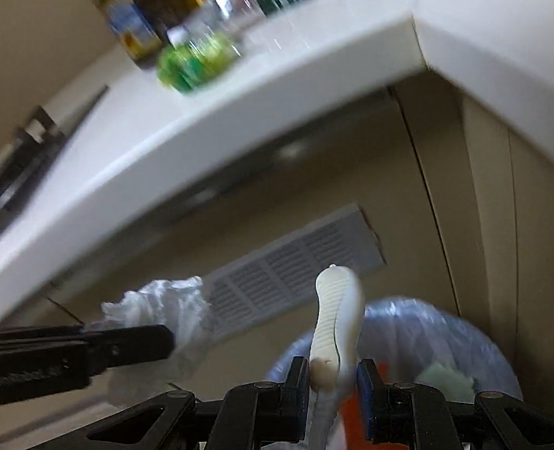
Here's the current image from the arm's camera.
Q1. Which would the camera see as farther away: pixel (68, 358) or pixel (122, 124)?
A1. pixel (122, 124)

Q2. Measure how far pixel (82, 75) and pixel (122, 124) are from each other.
A2. 51.9 cm

Q3. Need depth of pixel (164, 327) from the camera.
A3. 19.0 cm

Q4. What distance is pixel (73, 100) from the camera at?
A4. 74.7 cm

Q5. Which of the two, pixel (82, 75) or pixel (540, 173), is further from the camera?
A5. pixel (82, 75)

Q6. Range to pixel (144, 223)?
A6. 30.2 cm

Q7. Calculate the distance from pixel (164, 327) to pixel (540, 173).
A7. 22.2 cm

